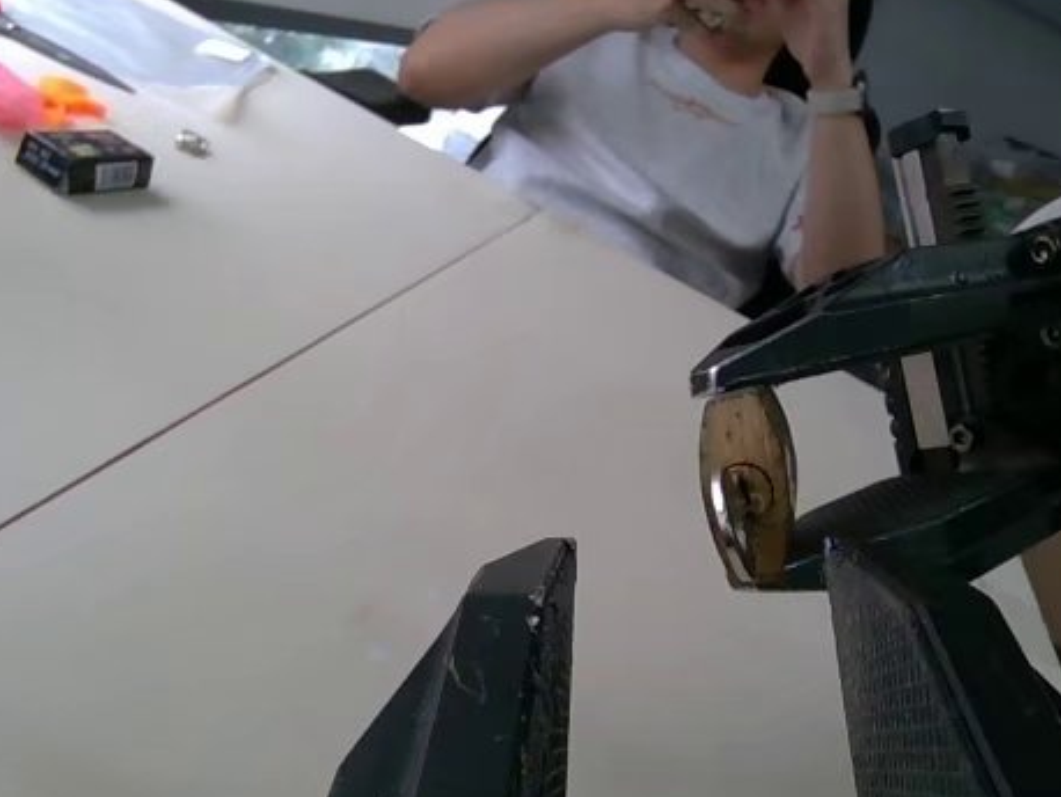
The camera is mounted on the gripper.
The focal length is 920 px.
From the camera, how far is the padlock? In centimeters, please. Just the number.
11.7
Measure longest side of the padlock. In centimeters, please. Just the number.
2.5
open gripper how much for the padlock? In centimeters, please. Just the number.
1.2
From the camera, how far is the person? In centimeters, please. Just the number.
98.8
